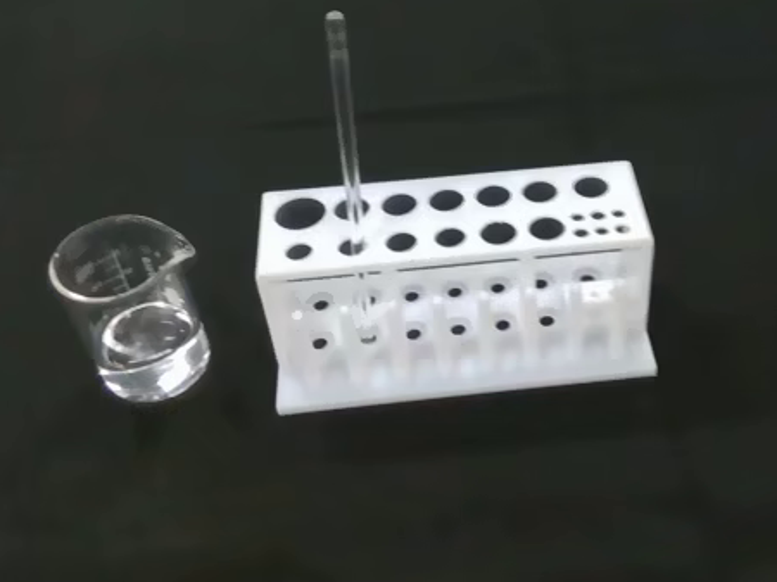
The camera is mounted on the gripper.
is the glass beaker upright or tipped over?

upright

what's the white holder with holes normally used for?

It holds test tubes upright.

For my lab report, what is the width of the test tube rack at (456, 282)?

13.3 centimeters

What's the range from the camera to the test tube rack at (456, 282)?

62.4 centimeters

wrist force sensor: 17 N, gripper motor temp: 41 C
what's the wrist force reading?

17 N

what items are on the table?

beaker with clear liquid, white rack, glass rod

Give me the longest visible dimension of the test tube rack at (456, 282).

22.7 centimeters

